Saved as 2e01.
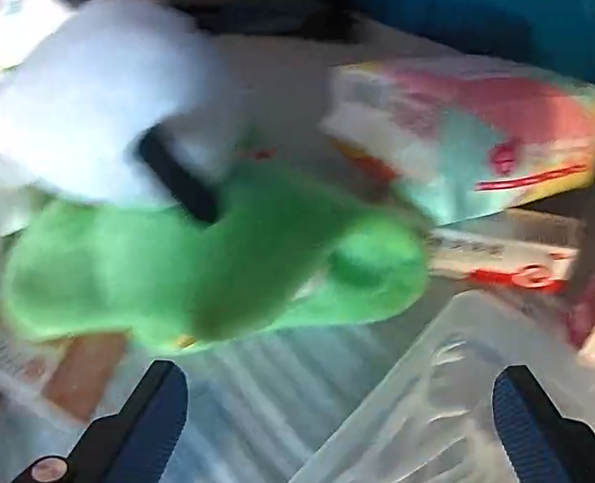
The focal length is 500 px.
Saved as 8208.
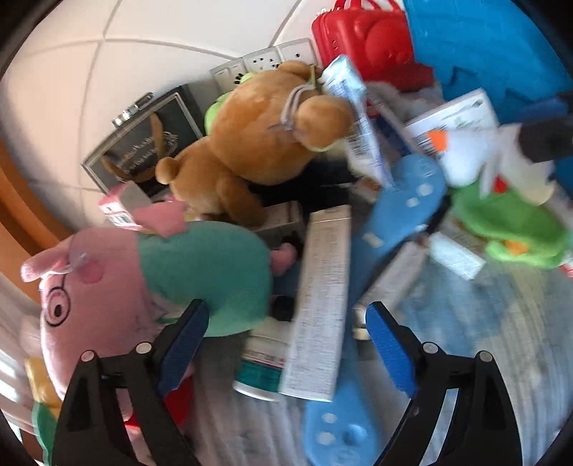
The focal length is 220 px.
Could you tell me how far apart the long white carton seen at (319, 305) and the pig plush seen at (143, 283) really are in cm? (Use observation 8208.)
10.7 cm.
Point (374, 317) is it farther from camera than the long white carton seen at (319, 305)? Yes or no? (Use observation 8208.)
No.
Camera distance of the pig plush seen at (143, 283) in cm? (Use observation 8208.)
9.9 cm.
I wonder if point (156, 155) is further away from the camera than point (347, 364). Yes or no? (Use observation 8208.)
Yes.
